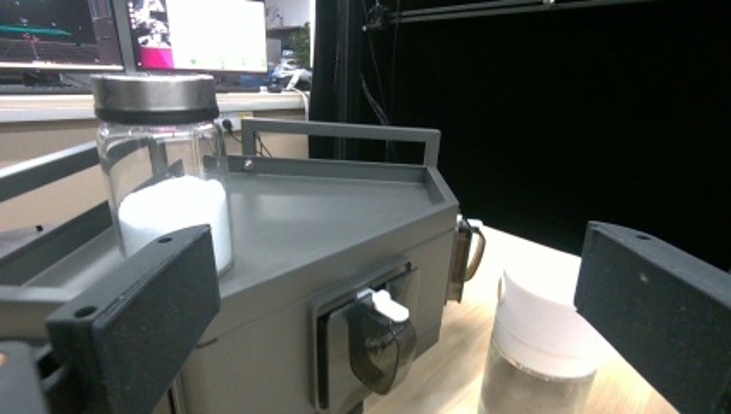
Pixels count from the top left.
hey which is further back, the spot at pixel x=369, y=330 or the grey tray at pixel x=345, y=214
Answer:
The grey tray at pixel x=345, y=214
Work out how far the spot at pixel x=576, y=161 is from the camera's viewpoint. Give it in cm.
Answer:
Around 99.8cm
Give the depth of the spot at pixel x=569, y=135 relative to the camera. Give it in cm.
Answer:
Around 99.5cm
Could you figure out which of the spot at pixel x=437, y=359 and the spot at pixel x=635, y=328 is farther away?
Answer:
The spot at pixel x=437, y=359
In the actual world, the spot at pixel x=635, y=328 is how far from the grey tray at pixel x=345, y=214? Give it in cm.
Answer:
Around 22.6cm
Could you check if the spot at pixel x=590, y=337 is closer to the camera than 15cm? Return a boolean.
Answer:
False
